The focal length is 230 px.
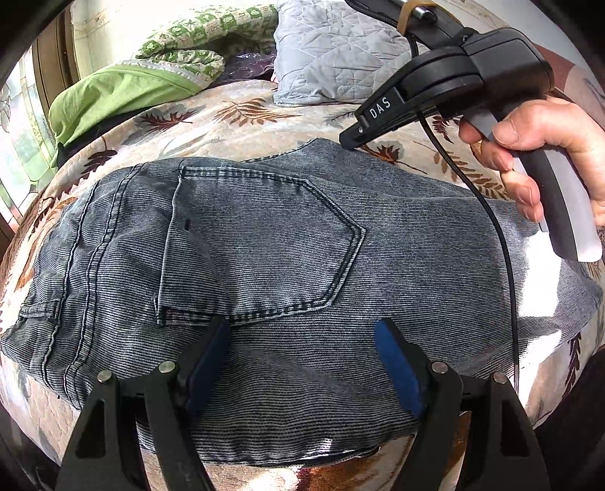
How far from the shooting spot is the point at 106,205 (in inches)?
4.71

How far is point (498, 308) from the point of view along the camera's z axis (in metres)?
0.13

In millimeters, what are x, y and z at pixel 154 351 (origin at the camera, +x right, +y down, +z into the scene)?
(-68, 42, 85)

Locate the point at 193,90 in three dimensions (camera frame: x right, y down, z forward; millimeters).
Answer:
(-233, -365, 360)

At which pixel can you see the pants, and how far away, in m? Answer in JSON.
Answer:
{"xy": [265, 264], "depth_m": 0.132}

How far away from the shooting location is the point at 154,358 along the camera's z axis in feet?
0.27

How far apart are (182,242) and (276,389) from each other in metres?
0.09

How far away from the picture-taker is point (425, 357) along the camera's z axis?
74mm

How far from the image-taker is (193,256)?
0.12 meters

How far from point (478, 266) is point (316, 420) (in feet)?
0.53

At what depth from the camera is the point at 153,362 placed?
0.267 ft

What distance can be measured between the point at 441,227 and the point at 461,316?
0.07 metres

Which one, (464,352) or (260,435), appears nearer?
(260,435)

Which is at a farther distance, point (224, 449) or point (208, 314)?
point (208, 314)

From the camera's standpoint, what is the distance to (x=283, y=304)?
0.12 m

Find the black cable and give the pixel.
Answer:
(503, 241)

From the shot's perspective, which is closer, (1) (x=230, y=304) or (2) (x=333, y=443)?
(2) (x=333, y=443)

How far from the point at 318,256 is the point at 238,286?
2.02 inches

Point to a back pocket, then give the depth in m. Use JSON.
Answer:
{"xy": [261, 242], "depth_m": 0.139}

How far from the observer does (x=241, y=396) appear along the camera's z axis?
81mm
